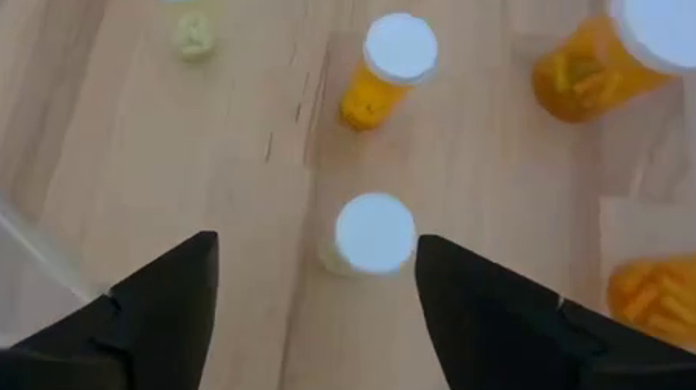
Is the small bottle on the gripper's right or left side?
right
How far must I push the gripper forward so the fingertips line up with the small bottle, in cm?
about 4.4 cm
